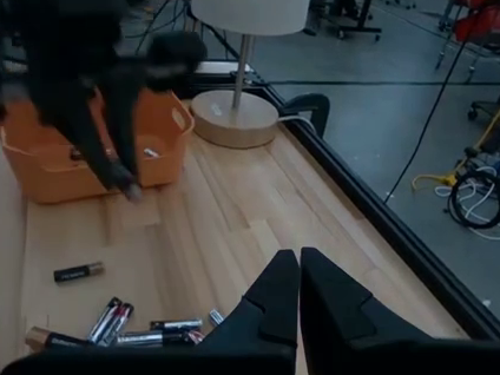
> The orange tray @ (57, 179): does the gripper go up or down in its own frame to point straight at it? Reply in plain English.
To aim directly at the orange tray @ (57, 179), the end effector must shift, in its own frame, down.
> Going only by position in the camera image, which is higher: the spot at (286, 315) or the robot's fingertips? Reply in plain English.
The robot's fingertips are higher in the camera image.
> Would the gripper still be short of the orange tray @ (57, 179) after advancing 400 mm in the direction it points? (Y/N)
N
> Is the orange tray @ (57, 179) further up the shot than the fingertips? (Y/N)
Y.
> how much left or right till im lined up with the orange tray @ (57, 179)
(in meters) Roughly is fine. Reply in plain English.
The left/right gap between the gripper fingers and the orange tray @ (57, 179) measures 0.21 m to the left.
